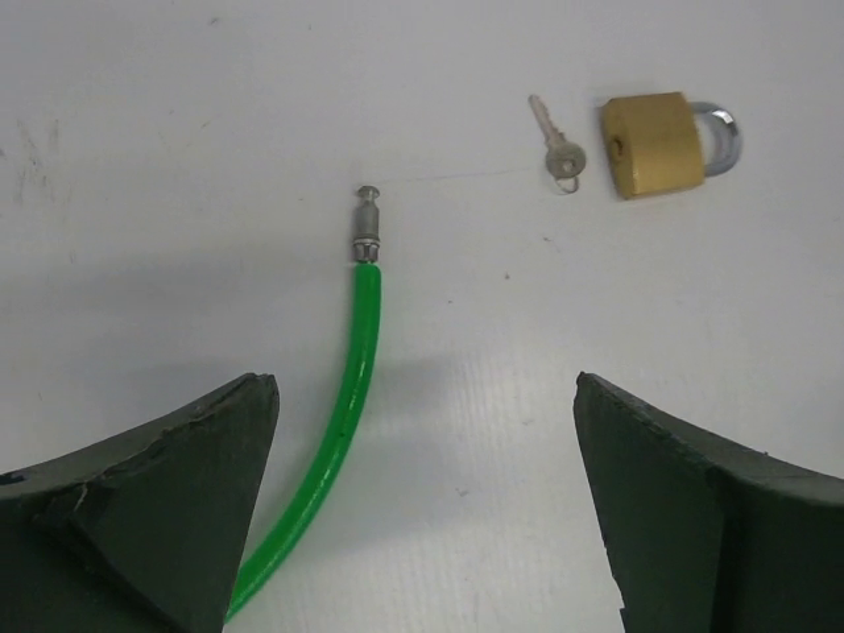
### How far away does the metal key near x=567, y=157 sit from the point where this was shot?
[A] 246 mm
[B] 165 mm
[A] 246 mm

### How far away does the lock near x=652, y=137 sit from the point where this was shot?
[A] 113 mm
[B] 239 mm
[B] 239 mm

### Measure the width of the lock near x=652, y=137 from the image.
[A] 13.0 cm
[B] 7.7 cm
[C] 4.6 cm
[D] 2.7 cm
[C] 4.6 cm

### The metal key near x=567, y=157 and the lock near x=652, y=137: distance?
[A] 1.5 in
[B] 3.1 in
[A] 1.5 in

